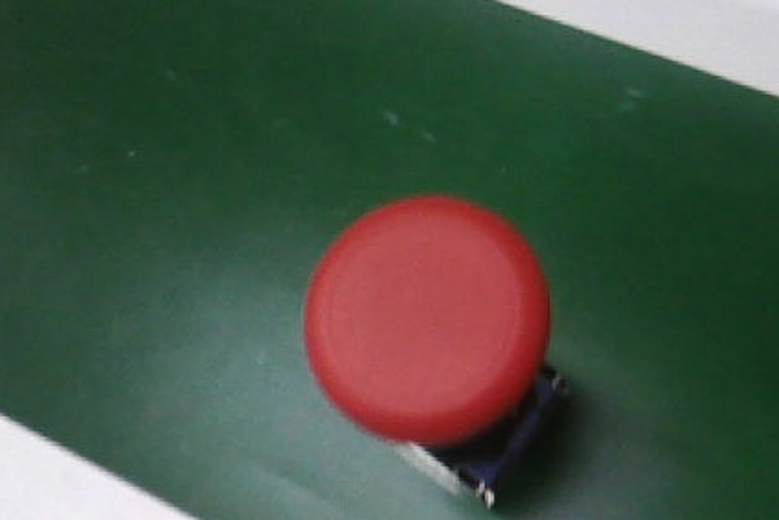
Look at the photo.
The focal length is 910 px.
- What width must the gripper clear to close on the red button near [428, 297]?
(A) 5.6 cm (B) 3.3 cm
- B
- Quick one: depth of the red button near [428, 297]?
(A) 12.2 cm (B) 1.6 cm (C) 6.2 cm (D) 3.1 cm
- A
